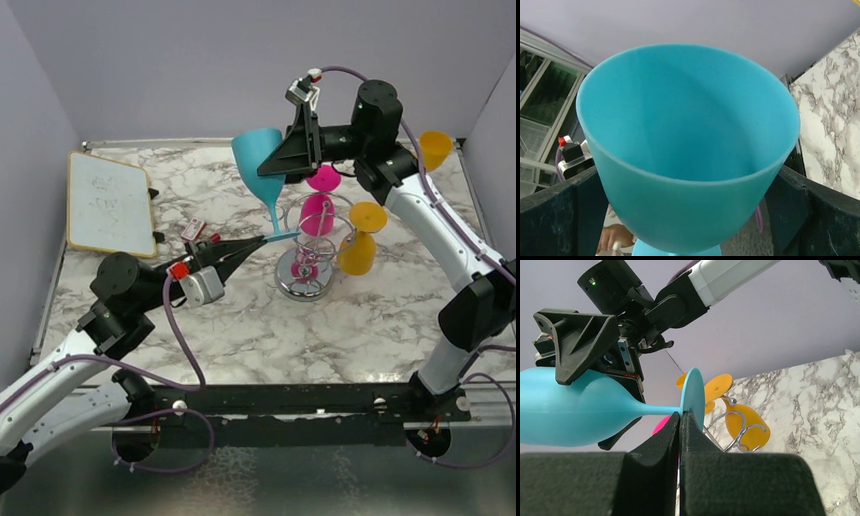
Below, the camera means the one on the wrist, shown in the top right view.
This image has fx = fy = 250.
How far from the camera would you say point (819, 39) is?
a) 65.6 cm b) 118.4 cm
a) 65.6 cm
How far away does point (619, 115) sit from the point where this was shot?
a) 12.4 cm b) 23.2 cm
a) 12.4 cm
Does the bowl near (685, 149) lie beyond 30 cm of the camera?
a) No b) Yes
a) No
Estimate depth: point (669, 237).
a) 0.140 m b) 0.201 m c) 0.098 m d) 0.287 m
c) 0.098 m
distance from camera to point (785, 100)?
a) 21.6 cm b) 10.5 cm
b) 10.5 cm
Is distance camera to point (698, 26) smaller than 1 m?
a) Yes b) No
a) Yes
